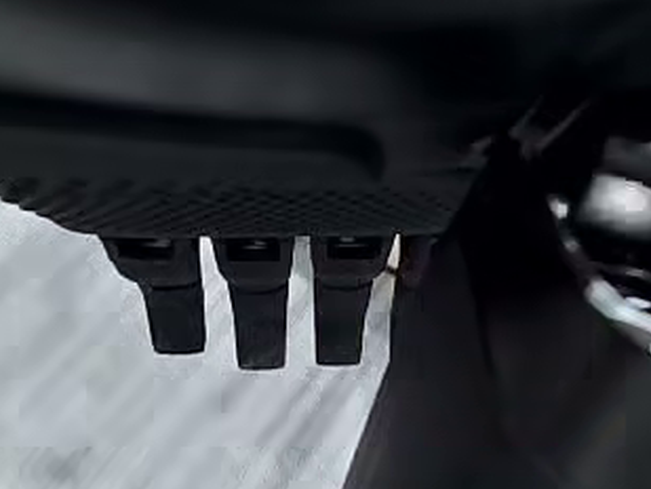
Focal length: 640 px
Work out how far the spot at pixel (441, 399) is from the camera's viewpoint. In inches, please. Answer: About 2.6 inches
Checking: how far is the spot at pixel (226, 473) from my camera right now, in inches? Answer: About 24.7 inches
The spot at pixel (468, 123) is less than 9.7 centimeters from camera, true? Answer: Yep
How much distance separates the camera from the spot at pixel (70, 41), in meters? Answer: About 0.058 meters
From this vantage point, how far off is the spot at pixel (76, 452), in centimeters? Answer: About 60.0 centimeters
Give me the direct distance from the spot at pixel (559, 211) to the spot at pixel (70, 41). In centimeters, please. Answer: About 4.6 centimeters
